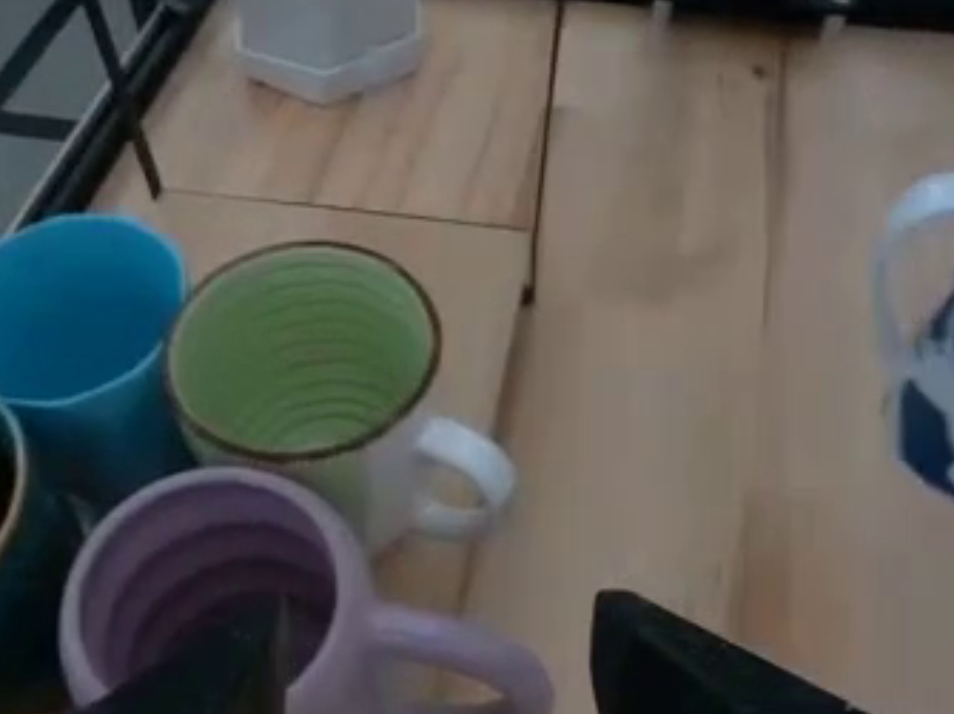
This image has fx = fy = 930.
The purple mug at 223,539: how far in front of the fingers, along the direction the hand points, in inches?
6.3
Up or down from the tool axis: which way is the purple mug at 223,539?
down
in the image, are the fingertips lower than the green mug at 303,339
yes
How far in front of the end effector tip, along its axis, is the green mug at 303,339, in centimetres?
22.3
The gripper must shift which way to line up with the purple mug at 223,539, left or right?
left
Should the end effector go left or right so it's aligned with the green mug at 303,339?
left
